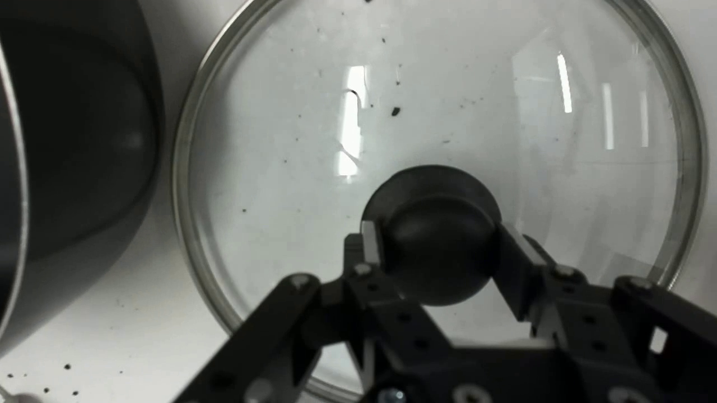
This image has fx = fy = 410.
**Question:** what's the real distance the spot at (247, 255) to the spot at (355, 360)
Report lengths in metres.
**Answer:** 0.132 metres

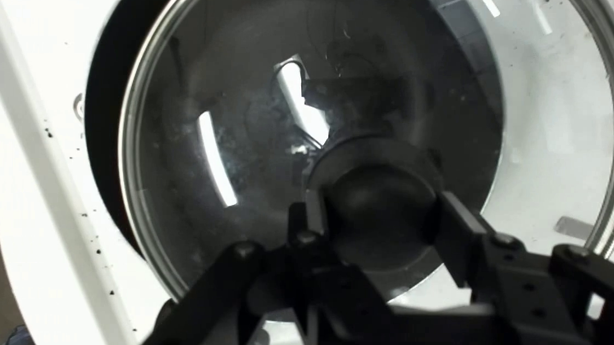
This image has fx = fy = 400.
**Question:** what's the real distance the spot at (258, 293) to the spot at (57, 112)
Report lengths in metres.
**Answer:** 0.326 metres

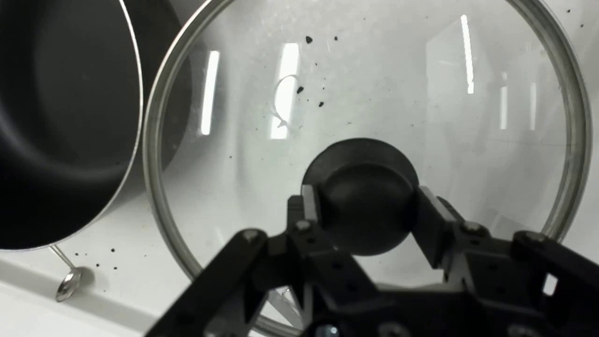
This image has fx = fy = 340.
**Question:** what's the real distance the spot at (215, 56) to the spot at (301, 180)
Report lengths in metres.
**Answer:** 0.134 metres

